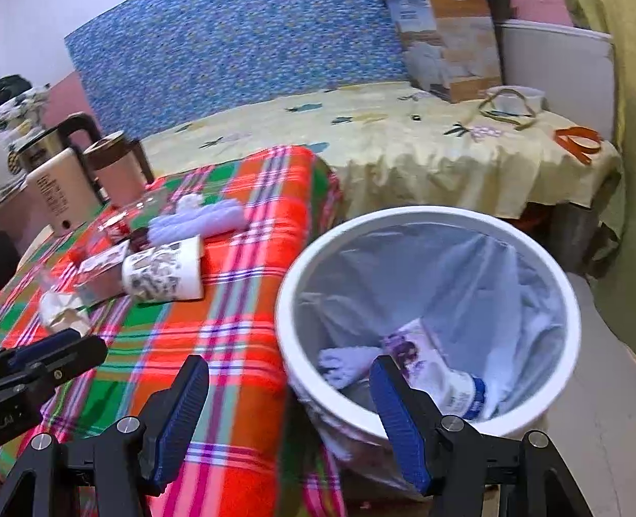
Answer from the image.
Operator: How far does pixel (417, 322) lie from the point of view of this shot? Use a full sentence.
Robot: In camera coordinates, pixel (417, 322) has a depth of 31.1 centimeters.
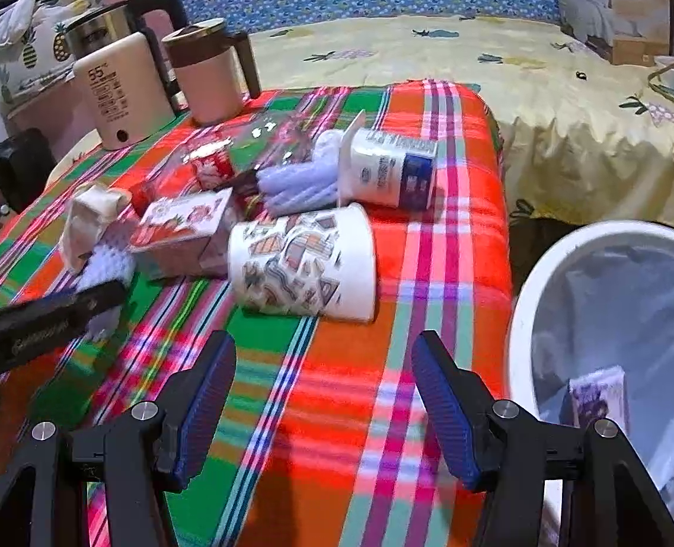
Operator: How far does pixel (363, 384) lie from the point of view of this shot? Use a full sentence.
Robot: In camera coordinates, pixel (363, 384) has a depth of 17.0 centimeters.
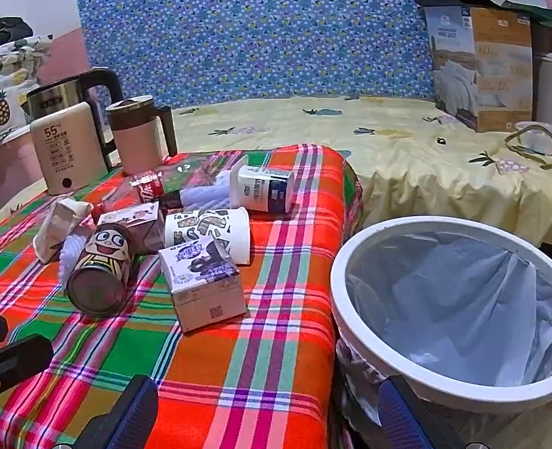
Operator: How far does pixel (115, 327) lie from the point of view of this shot? Use a full sentence.
Robot: In camera coordinates, pixel (115, 327) has a depth of 24.8 centimeters.
